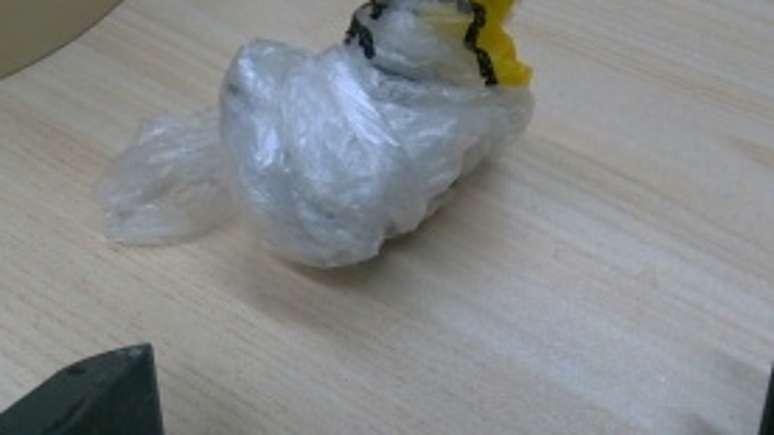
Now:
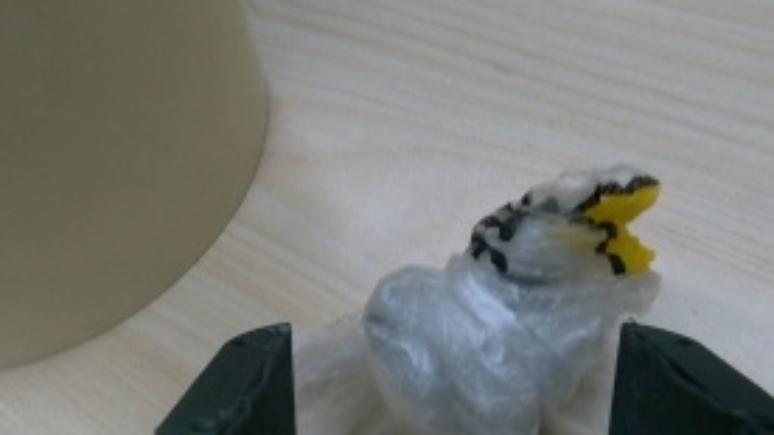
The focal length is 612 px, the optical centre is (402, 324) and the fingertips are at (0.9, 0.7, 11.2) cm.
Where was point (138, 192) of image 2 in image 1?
out of view
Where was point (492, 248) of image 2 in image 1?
[361, 27]
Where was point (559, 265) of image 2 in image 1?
[425, 53]
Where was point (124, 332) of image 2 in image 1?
out of view
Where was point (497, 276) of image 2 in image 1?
[363, 60]
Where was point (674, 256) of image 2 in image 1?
[546, 52]
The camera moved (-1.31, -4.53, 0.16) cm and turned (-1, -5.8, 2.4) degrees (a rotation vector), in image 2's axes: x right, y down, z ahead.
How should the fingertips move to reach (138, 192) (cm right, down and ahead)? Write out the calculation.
Same point in image 1: out of view, so can't triangulate
Depth by eye ≈ 12.5 cm
Right of the camera = (x - centre x) · depth / focal length = (138 - 402) · 12.5 / 612 = -5.4 cm
Down from the camera = (y - centre y) · depth / focal length = (192 - 324) · 12.5 / 612 = -2.7 cm
From the fingertips = (right, down, depth) - fingertips = (-5.4, -2.7, 12.5) - (0.9, 0.7, 11.2) = (-6.3, -3.4, 1.3) cm
Between the fingers? no
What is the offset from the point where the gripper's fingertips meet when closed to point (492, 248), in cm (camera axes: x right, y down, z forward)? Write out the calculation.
Same point in image 1: (361, 27)
Lens distortion: small
Corrected for the turn = (361, 27) rotated by (1, 5.8, -2.4) degrees = (410, 15)
Shift in y = 15 - 248 = -233 px
Pixels from centre = 15 - 324 = -309 px
Depth = (focal length · move down - pixels from centre · move ahead) / shift = (612 · (-4.53) - (-309) · 0.16) / (-233) = (-2772.36 - (-49.44)) / (-233) = -2722.92 / (-233) = 11.7 cm
Right of the camera = (x - centre x) · depth / focal length = (492 - 402) · 11.7 / 612 = 1.7 cm
Down from the camera = (y - centre y) · depth / focal length = (248 - 324) · 11.7 / 612 = -1.5 cm
From the fingertips = (right, down, depth) - fingertips = (1.7, -1.5, 11.7) - (0.9, 0.7, 11.2) = (0.8, -2.2, 0.5) cm
Between the fingers? no
